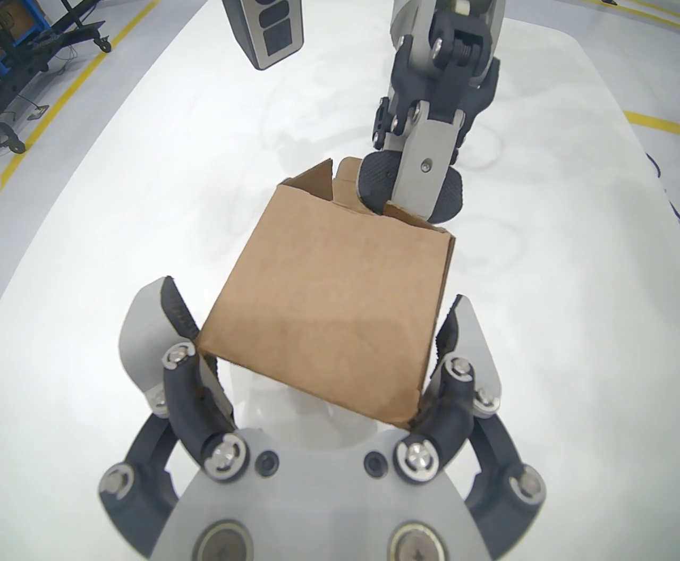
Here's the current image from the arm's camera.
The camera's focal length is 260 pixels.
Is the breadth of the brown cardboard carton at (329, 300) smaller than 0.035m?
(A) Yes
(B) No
(B)
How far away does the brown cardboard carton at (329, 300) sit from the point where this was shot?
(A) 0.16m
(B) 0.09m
(B)
